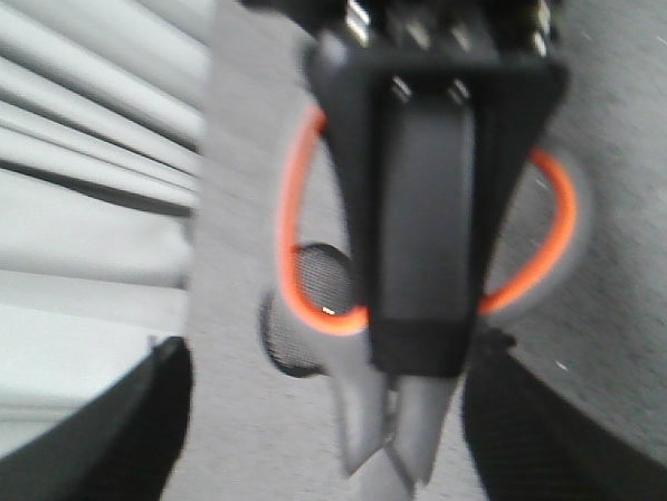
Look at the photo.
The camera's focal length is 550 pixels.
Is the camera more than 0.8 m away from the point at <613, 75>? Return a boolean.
False
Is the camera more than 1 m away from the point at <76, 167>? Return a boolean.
False
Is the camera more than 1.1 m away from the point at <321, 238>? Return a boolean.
False
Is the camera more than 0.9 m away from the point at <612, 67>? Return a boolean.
False
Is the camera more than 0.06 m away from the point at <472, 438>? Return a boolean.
True
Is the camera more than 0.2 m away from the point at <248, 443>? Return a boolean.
True
